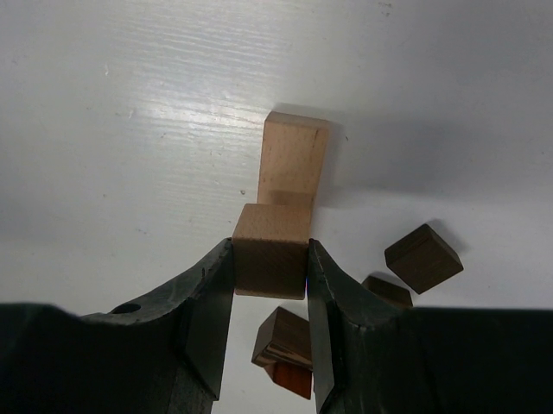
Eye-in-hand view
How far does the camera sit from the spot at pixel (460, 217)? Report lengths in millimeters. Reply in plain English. From the look of it, the spot at pixel (460, 217) is 184 mm from the camera.
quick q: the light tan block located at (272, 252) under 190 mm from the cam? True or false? true
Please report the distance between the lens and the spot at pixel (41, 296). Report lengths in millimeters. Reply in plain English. Measured from the camera, the spot at pixel (41, 296) is 269 mm away.
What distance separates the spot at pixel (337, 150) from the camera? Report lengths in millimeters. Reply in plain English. Looking through the camera, the spot at pixel (337, 150) is about 173 mm away.
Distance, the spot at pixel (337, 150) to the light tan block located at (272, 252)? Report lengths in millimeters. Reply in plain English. The light tan block located at (272, 252) lies at a distance from the spot at pixel (337, 150) of about 68 mm.
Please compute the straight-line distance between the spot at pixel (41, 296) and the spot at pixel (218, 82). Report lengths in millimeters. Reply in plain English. From the spot at pixel (41, 296) to the spot at pixel (218, 82) it is 234 mm.
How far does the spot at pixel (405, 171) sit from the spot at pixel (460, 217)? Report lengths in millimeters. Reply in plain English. As the crow flies, the spot at pixel (460, 217) to the spot at pixel (405, 171) is 43 mm.
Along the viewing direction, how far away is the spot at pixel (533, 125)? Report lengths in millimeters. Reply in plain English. The photo places the spot at pixel (533, 125) at a depth of 155 mm.
